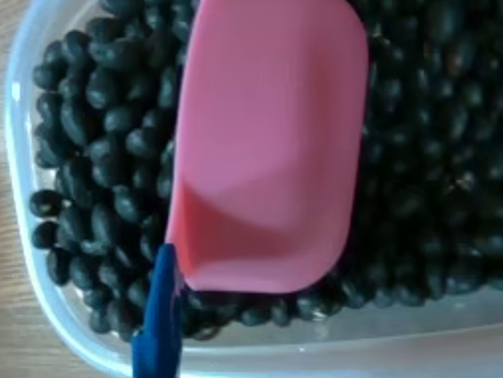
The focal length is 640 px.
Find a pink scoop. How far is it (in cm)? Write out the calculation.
Position in the image: (274, 95)
Opposite edges: (176, 128), (360, 148)
Apparent size = sqrt((360 - 176)^2 + (148 - 128)^2) = 185 px
True size: about 4.0 cm
Depth = focal length * true size / apparent size = 640 * 4.0 / 185 = 13.8 cm
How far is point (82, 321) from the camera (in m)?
0.181
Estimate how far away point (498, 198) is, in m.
0.153
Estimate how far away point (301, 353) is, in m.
0.151
